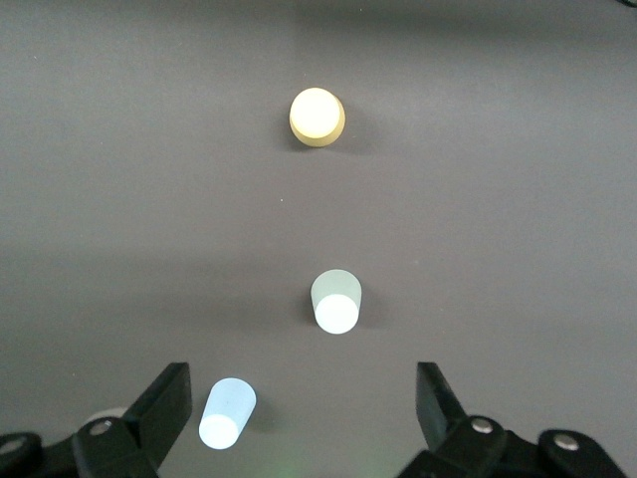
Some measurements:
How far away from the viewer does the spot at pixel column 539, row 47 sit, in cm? 50.5 cm
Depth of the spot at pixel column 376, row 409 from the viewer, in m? 0.626 m
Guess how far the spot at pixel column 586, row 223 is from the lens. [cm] 55.3 cm
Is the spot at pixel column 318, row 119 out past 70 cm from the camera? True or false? false
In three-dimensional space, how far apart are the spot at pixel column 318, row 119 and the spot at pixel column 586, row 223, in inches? 16.5 in
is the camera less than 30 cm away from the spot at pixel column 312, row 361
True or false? false
